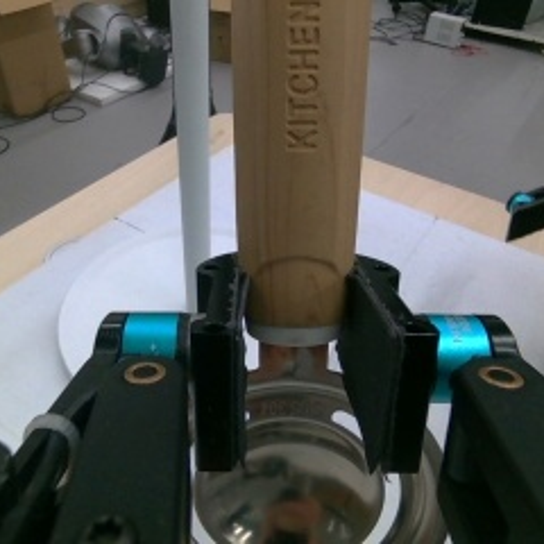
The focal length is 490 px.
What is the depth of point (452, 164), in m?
1.812
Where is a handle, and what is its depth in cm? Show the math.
Pixel: (293, 146)
Edges: (236, 173), (359, 173)
Size in the image = 359 - 236 = 123 px
Actual size ~ 2.2 cm
Distance from the camera = focal length * actual size / size in the image = 490 * 2.2 / 123 = 8.8 cm
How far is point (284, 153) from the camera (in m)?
0.083
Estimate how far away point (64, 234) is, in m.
0.473
